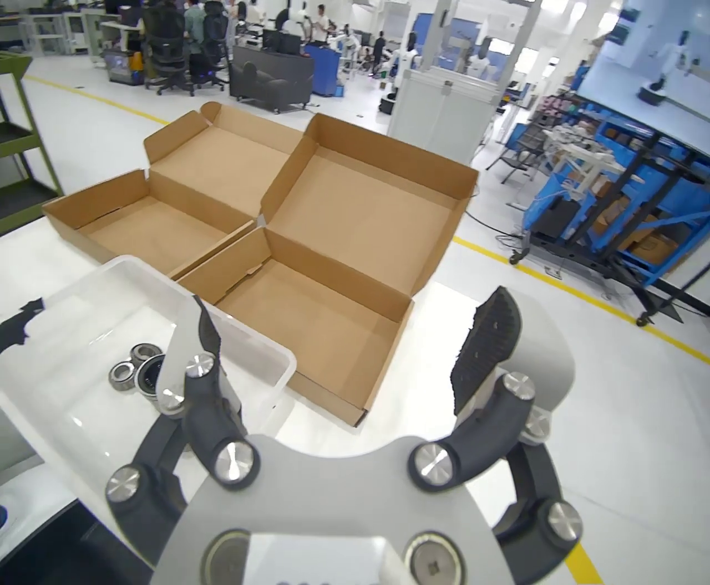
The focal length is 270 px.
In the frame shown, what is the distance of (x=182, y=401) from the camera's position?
0.249 ft

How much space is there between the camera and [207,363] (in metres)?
0.08

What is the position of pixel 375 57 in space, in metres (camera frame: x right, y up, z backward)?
(0.420, 3.395, -3.927)

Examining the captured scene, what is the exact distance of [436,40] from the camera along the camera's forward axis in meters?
1.71

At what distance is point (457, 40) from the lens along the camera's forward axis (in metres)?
1.78

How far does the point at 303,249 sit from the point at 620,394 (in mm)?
1490

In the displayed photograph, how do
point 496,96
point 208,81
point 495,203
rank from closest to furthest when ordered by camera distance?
point 496,96 < point 495,203 < point 208,81

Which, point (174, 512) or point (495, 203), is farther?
point (495, 203)

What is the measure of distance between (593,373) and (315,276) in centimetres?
135.6

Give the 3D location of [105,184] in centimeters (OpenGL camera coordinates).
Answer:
(-49.1, 19.0, -50.8)

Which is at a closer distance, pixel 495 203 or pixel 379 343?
pixel 379 343

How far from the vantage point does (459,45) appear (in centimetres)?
178.8

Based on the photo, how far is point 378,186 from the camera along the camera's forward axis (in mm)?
485

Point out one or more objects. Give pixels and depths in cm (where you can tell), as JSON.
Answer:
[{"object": "tray", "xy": [167, 282], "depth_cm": 34.4}, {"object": "rings", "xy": [139, 374]}]

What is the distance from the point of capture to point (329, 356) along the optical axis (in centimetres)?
41.7

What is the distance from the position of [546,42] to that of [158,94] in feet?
15.45

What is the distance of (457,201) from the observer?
456mm

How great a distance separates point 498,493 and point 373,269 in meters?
0.35
